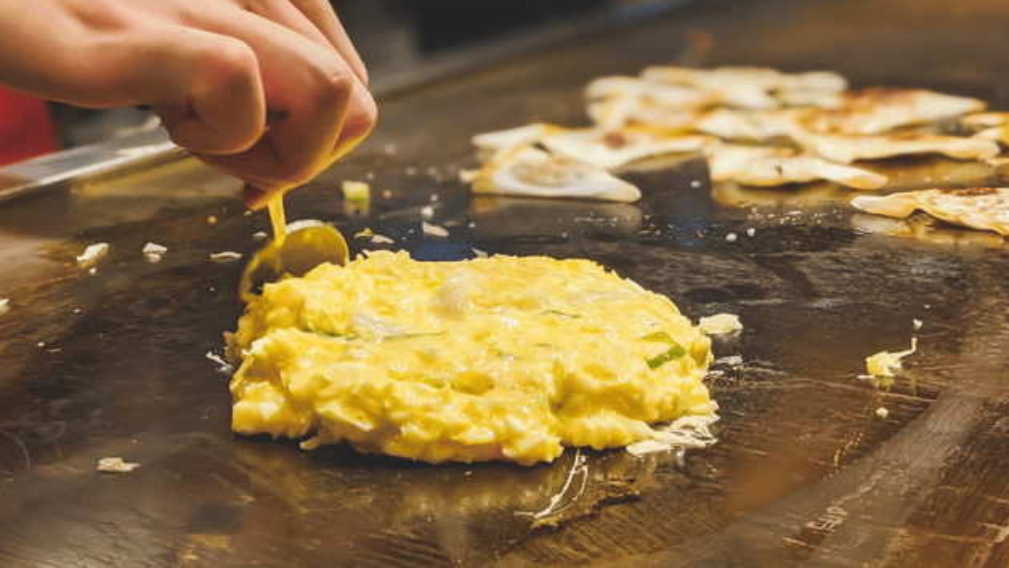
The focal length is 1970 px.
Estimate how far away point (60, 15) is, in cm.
50.7
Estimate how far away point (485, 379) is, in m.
0.549
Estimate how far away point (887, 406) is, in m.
0.553
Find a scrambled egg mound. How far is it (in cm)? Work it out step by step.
Position in the image: (464, 357)
Endpoints: (228, 357), (705, 361)
Apparent size = sqrt((705 - 228)^2 + (361 - 357)^2) = 477 px
True size ≈ 13.5 cm
Distance from the camera = focal length * true size / apparent size = 1970 * 13.5 / 477 = 55.8 cm
